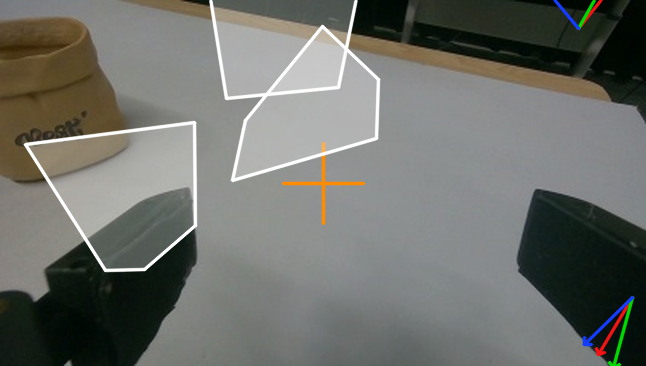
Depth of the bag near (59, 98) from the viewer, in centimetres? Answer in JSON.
{"value_cm": 18.9}
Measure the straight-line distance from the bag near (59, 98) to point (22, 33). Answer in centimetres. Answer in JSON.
{"value_cm": 6.5}
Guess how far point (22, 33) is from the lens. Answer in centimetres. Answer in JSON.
{"value_cm": 21.0}
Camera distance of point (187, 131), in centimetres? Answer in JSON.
{"value_cm": 25.8}
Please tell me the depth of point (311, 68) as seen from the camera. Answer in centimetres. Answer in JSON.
{"value_cm": 34.1}
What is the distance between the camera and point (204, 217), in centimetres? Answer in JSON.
{"value_cm": 19.9}
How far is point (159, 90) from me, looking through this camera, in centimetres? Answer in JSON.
{"value_cm": 30.0}
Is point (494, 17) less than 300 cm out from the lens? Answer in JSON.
{"value": true}
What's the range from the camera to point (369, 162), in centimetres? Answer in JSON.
{"value_cm": 24.0}
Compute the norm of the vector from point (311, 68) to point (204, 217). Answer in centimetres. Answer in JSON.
{"value_cm": 20.7}
